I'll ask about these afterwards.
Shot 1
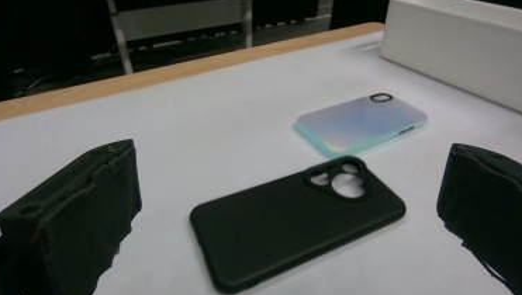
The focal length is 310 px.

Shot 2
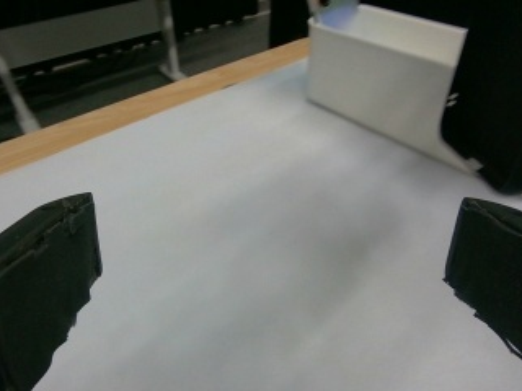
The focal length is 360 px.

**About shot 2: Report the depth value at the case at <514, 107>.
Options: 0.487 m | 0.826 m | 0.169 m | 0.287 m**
0.169 m

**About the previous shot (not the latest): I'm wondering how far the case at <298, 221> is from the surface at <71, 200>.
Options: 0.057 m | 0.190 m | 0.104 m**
0.190 m

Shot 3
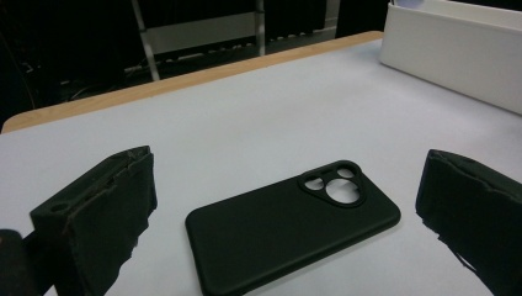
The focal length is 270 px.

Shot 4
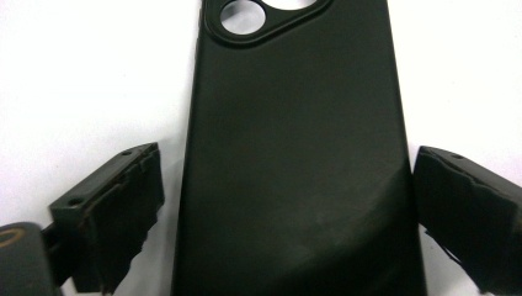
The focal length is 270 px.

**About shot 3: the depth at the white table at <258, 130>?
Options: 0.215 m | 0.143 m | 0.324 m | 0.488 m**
0.324 m

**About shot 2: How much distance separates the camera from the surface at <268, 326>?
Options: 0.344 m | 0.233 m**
0.233 m

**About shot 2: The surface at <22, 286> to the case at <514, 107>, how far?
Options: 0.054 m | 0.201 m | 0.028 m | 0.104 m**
0.201 m

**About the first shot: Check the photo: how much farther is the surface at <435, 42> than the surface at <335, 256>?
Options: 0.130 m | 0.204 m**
0.204 m

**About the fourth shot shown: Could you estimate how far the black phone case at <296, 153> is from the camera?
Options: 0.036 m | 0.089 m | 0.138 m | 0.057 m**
0.089 m

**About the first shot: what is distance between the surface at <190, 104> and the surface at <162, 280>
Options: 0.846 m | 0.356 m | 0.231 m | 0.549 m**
0.231 m

